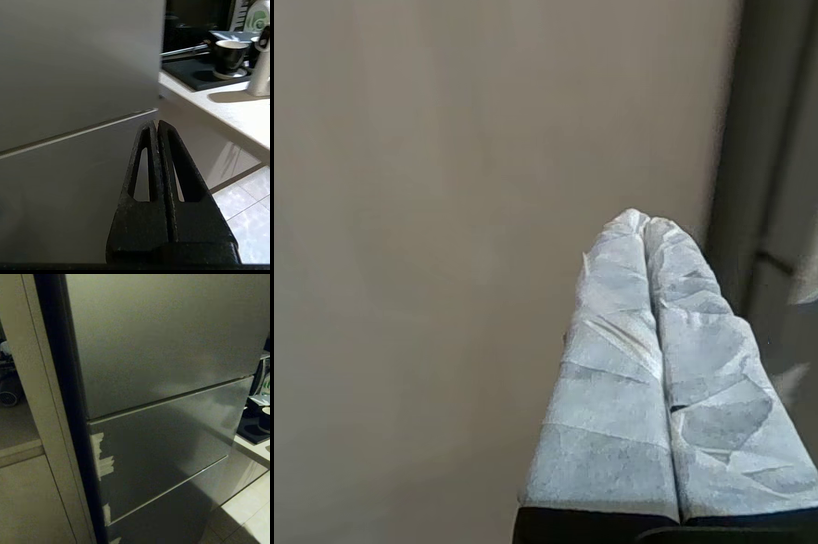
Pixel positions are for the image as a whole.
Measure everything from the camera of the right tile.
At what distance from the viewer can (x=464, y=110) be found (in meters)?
0.32

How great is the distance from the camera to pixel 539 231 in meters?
0.40

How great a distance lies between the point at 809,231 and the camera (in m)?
0.45

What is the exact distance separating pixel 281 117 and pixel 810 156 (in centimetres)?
34.0

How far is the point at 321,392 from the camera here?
38.4cm

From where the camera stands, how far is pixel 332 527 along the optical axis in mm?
472

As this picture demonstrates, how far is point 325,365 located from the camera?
1.224 ft

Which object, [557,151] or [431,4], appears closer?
[431,4]

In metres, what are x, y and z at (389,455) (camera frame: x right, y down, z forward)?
(-0.115, 0.135, 0.456)

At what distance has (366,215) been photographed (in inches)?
12.86

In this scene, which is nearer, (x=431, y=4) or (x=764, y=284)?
(x=431, y=4)

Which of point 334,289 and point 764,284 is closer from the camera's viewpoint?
point 334,289

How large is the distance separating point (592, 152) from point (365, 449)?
10.26 inches

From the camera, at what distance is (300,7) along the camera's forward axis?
25.3cm

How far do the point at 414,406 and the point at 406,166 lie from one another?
19.2 cm

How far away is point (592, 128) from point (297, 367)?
0.742 ft

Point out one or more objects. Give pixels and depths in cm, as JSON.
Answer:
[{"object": "matte beige panel", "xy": [321, 254], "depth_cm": 32.6}]

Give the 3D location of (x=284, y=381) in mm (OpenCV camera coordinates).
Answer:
(-153, 64, 365)
